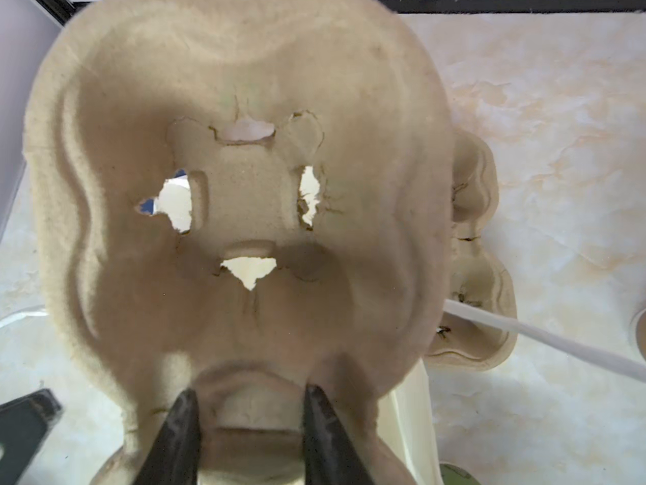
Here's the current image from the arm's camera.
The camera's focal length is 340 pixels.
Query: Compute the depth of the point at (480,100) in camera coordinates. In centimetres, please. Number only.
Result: 43.8
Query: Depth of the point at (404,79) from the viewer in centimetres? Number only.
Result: 8.5
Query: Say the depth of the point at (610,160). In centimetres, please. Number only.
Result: 41.9
